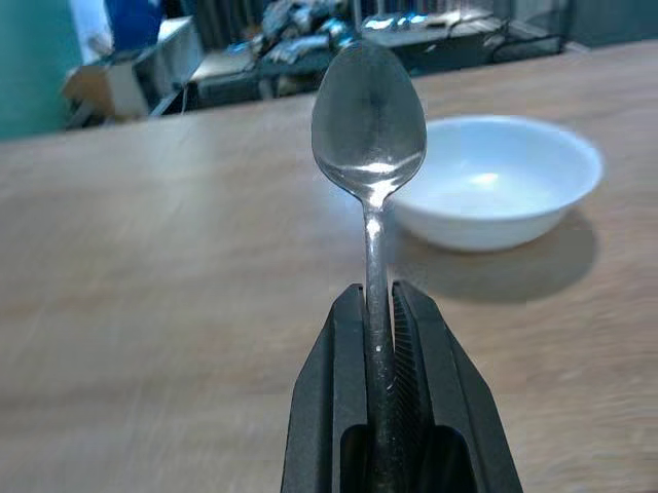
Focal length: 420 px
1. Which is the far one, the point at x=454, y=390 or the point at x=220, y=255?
The point at x=220, y=255
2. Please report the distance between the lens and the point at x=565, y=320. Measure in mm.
203 mm
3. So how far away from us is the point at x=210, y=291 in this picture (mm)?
263 mm
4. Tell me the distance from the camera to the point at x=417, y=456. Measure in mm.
69 mm
